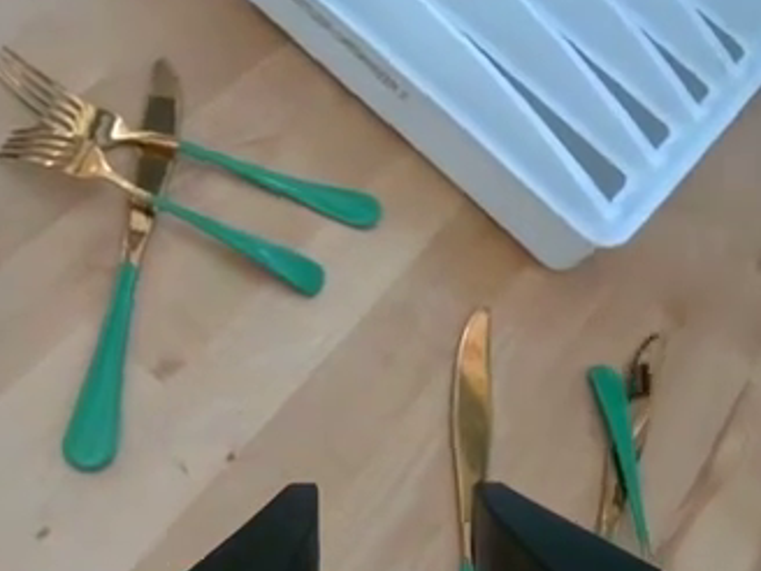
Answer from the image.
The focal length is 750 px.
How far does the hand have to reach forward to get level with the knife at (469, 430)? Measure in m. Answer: About 0.247 m along the axis.
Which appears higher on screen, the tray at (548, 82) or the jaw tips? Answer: The tray at (548, 82) is higher in the picture.
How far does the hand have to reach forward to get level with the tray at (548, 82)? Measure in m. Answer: About 0.403 m along the axis.
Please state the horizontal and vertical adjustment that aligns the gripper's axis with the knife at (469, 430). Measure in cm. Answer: It's 6.2 cm right and 9.0 cm down in the gripper's frame.
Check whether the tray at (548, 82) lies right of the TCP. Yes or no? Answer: Yes.
